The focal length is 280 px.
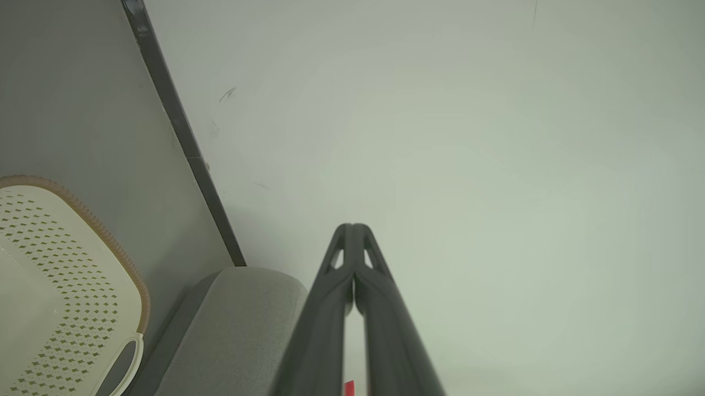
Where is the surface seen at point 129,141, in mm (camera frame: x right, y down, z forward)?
(-500, -127, 620)

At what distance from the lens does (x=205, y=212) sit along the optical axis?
2.998ft

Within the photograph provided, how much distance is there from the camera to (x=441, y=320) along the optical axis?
1.149 m

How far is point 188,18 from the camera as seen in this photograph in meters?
0.611

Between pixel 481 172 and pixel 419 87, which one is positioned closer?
pixel 419 87

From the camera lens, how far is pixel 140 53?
0.643 meters

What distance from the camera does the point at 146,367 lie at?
541 millimetres

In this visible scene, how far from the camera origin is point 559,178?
0.772m

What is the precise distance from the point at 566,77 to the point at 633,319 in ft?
3.697

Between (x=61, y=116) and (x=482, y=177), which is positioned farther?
(x=482, y=177)

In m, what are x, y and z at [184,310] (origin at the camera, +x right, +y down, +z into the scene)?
(-0.385, 0.259, 0.645)

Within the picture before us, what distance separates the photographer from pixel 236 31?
0.623 m

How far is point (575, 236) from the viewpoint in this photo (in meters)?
0.880

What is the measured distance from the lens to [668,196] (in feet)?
2.562

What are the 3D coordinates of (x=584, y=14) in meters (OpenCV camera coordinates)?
(0.498, -0.394, 0.560)

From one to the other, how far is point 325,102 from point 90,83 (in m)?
0.476

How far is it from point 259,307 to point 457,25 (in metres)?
0.781

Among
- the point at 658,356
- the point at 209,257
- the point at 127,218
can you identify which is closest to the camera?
the point at 127,218

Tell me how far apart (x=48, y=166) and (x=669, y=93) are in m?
1.317

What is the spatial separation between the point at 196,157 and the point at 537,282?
3.963ft

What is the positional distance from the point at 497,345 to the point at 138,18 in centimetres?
166.4

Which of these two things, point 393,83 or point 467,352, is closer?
point 393,83

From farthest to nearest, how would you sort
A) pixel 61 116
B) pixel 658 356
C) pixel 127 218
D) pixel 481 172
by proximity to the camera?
pixel 658 356 > pixel 481 172 > pixel 127 218 > pixel 61 116
